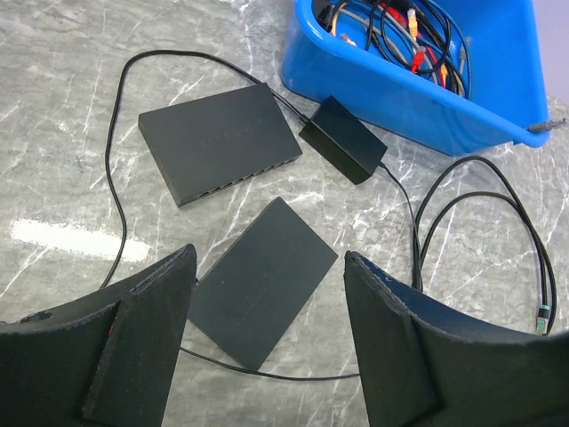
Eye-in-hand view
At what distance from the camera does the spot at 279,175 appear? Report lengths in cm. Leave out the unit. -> 42.8
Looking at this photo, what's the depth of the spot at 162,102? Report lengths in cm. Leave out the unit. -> 39.0
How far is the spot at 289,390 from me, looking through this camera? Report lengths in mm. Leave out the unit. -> 369
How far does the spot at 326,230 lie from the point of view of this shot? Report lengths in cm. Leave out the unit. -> 43.6
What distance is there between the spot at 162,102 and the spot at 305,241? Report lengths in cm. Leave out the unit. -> 22.4
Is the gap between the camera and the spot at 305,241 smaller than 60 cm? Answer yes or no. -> Yes.
